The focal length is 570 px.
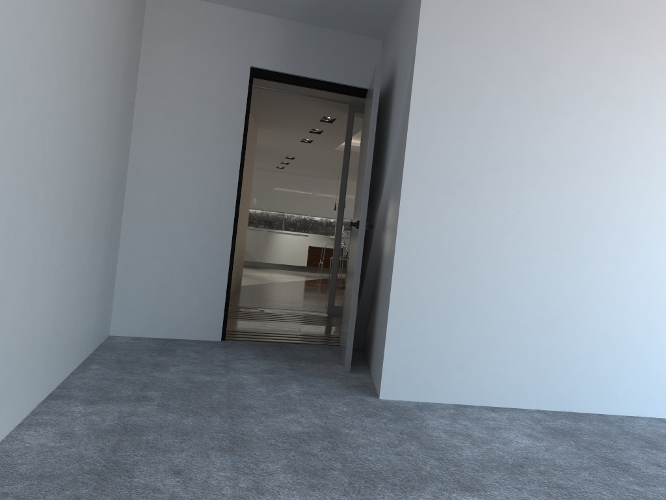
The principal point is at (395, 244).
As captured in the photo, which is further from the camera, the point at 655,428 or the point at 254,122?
the point at 254,122

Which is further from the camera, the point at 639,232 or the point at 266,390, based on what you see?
the point at 639,232

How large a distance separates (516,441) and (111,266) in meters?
2.86

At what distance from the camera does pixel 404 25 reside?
3651 millimetres

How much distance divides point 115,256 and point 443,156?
243cm

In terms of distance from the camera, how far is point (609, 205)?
3.34 meters

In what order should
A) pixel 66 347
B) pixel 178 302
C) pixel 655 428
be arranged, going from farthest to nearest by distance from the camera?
pixel 178 302
pixel 655 428
pixel 66 347

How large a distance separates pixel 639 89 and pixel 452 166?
4.00ft

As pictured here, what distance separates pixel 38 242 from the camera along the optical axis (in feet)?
7.26

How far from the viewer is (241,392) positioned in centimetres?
298

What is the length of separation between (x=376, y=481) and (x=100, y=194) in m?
2.32

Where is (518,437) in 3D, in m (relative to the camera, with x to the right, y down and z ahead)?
(0.58, 0.92, 2.71)

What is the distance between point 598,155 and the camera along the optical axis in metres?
3.32

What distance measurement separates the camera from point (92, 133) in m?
2.90

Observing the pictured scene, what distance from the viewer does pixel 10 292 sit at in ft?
6.46

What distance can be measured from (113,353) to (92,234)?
0.83m

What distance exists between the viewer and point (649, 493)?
2.19m

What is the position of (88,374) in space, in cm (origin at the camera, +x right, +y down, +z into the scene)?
(-162, 69, 301)

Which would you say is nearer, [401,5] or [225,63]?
[401,5]

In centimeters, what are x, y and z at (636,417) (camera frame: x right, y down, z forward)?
(140, 101, 334)

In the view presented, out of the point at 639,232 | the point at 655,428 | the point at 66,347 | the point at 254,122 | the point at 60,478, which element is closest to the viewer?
the point at 60,478

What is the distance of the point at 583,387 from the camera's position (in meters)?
3.32

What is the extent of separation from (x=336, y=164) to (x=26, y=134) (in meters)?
10.3
